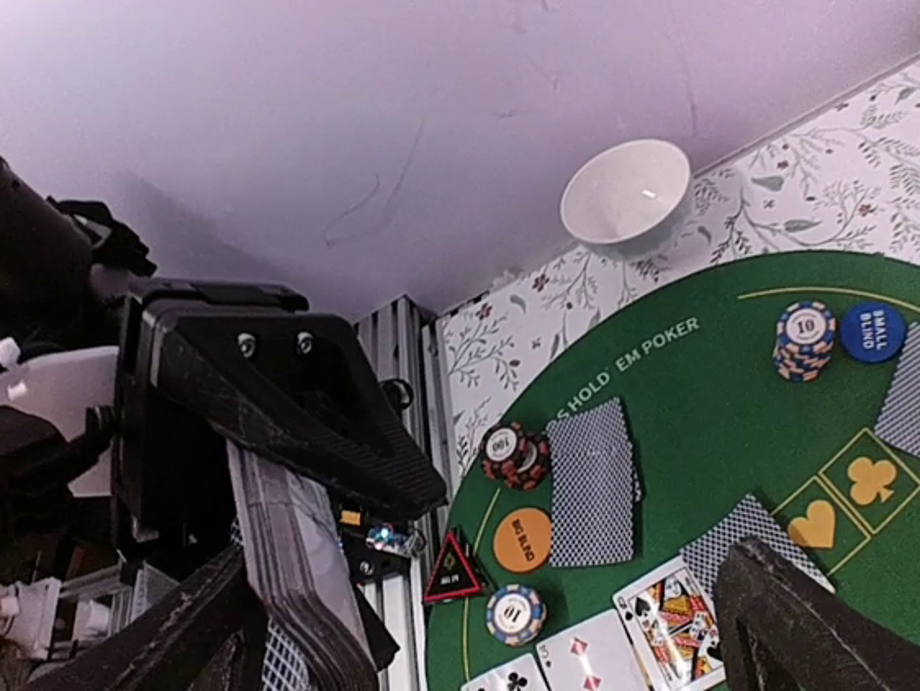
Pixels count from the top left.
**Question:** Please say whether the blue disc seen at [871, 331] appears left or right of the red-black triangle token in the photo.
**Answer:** right

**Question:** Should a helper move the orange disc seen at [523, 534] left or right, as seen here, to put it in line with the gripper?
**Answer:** left

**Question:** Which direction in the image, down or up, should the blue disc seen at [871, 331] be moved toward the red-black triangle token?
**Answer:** down

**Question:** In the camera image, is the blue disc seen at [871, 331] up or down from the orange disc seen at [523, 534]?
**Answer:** up

